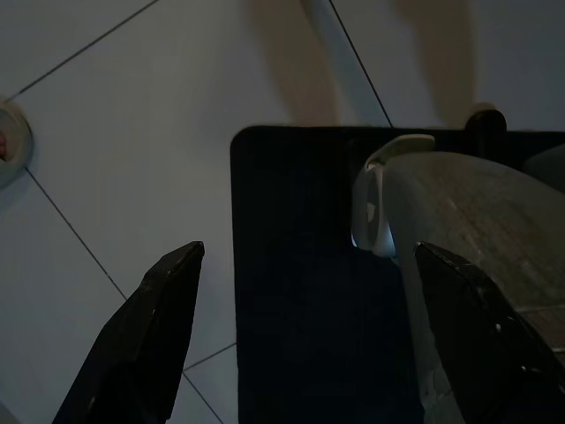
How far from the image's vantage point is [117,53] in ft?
1.85

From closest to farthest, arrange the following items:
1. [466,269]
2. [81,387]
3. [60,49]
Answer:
[81,387] < [466,269] < [60,49]

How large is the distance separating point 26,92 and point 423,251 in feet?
2.22

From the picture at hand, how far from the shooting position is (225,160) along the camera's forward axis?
1.969 ft

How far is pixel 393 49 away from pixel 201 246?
583mm

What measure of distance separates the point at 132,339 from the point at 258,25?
0.59 meters

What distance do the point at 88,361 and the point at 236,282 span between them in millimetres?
593

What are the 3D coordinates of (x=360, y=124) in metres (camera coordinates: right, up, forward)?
(0.131, 0.148, 0.601)

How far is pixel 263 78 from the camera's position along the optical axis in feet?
1.90

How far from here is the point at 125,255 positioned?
62.7 centimetres

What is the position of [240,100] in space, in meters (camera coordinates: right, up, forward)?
(-0.068, 0.184, 0.584)

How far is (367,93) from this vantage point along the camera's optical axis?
592 millimetres

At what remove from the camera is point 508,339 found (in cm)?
7.0

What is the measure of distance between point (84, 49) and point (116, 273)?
371 mm

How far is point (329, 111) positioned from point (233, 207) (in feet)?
0.75

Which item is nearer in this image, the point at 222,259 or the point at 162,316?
the point at 162,316

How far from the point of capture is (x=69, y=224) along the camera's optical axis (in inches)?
24.20

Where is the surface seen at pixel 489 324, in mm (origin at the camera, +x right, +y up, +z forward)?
(43, -23, 74)

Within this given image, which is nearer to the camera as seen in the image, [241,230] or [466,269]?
[466,269]

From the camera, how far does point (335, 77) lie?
58.6cm

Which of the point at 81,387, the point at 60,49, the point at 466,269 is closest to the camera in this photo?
the point at 81,387

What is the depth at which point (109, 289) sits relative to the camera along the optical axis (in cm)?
63.8

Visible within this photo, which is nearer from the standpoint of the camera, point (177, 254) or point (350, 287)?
point (177, 254)
